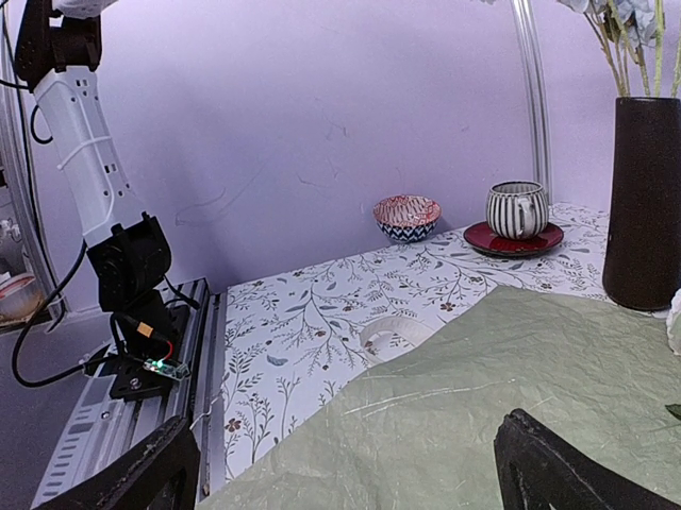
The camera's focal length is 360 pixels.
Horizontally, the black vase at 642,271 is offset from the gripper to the right.
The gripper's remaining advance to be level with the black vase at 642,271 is 17.5cm.
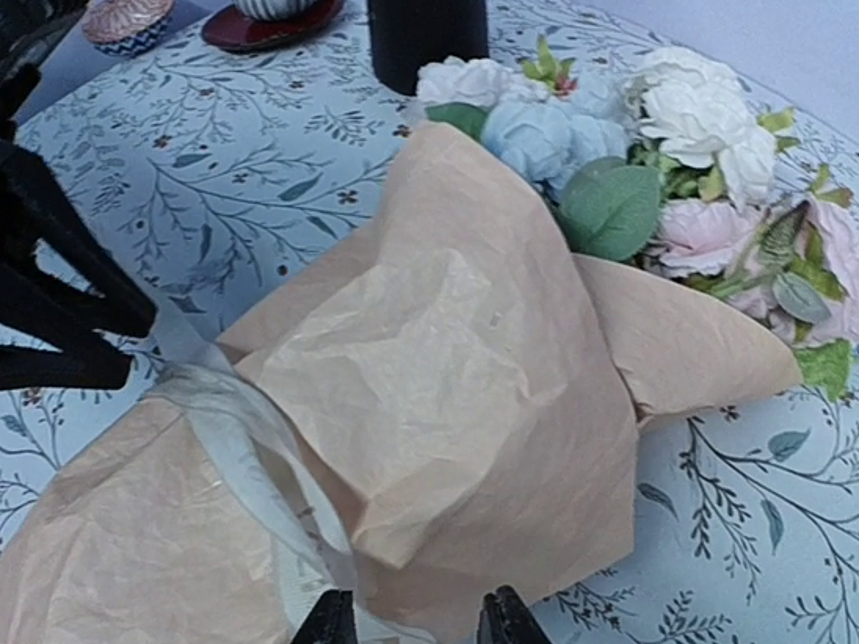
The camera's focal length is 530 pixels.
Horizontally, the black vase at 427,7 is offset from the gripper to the right.
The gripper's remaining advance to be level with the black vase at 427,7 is 33.3cm.
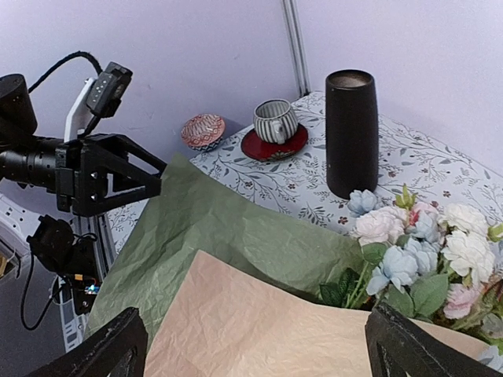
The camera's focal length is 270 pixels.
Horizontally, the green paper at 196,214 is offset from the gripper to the left.
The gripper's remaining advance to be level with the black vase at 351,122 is 29.2cm.
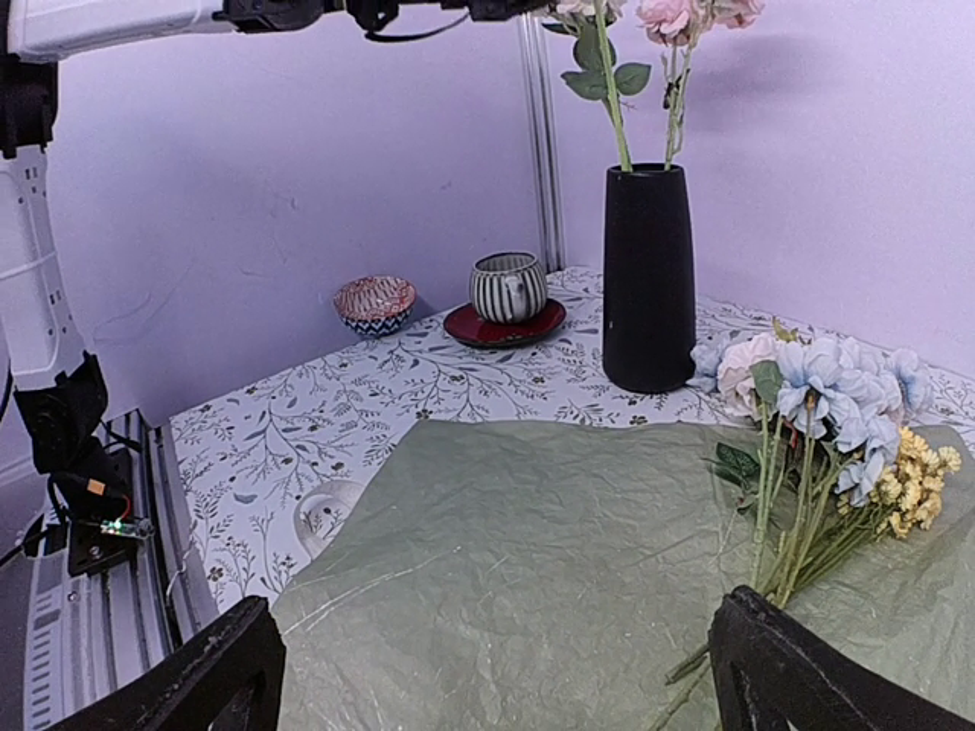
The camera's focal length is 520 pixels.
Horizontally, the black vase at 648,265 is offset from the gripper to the right.
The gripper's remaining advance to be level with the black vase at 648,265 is 36.9cm.
